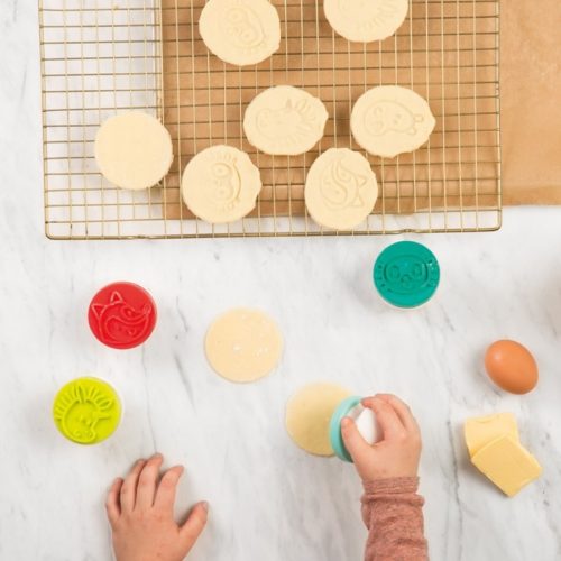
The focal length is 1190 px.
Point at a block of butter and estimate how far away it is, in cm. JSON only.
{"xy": [507, 465], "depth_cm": 104.5}
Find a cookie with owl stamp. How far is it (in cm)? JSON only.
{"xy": [221, 184], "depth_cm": 102.9}
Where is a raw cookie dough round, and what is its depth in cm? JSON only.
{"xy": [391, 120], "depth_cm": 102.8}
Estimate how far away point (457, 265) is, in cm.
107.3
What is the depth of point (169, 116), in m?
1.05
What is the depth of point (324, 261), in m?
1.07
